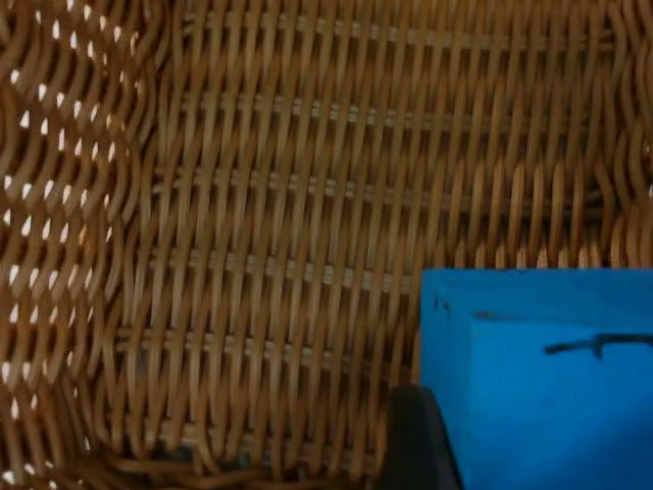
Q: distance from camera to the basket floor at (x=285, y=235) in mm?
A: 173 mm
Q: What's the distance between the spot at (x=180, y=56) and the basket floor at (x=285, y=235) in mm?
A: 64 mm
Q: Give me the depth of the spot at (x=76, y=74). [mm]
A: 157 mm
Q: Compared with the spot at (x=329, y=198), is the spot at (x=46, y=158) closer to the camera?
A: yes
